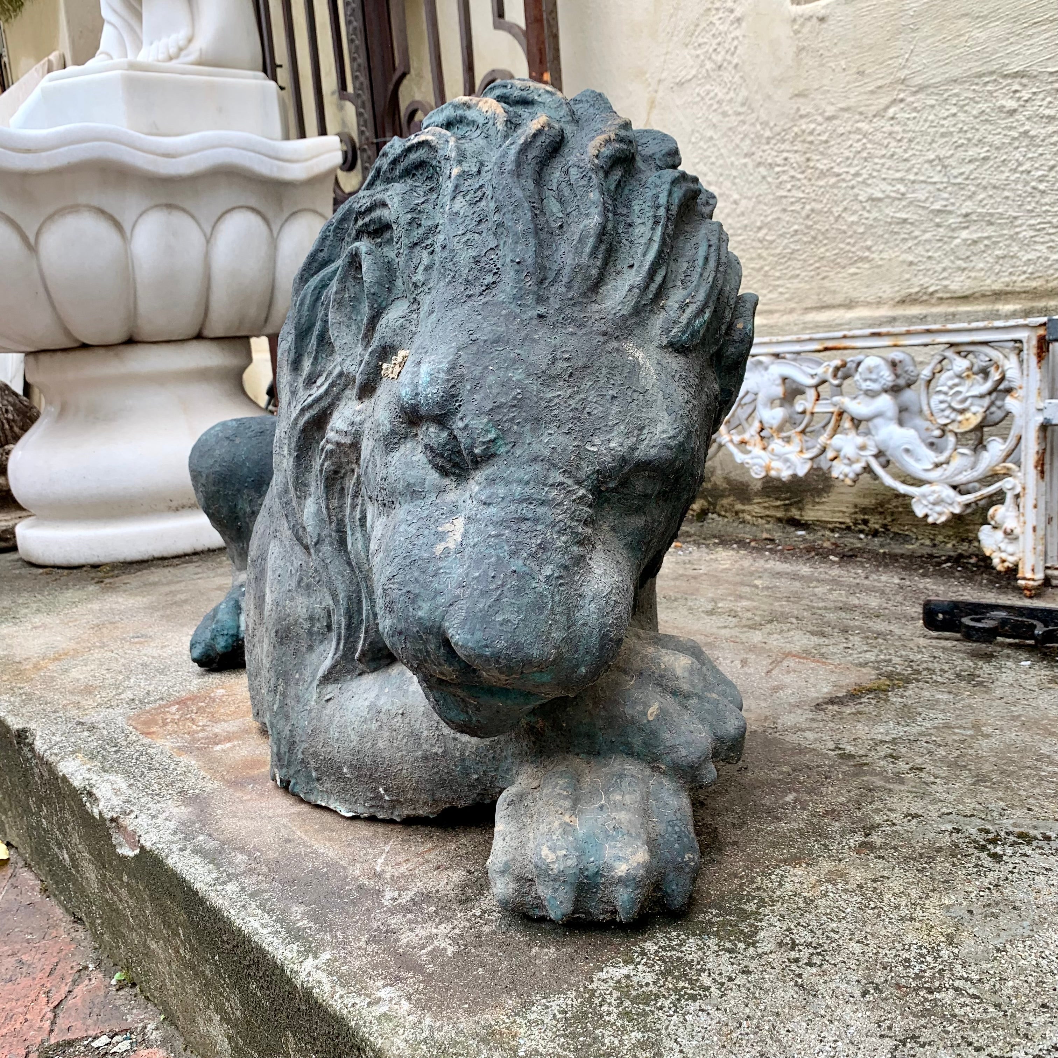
Input: Estimate how far the floral iron scroll at [907, 421] lies from the sleeping lion sculpture at [496, 499] in the physical scene. Tell me briefly.
Output: Around 1.15m, point to point.
Input: Say which is more distant from the camera: the floral iron scroll or the sleeping lion sculpture. Answer in a sentence.
Output: It would be the floral iron scroll.
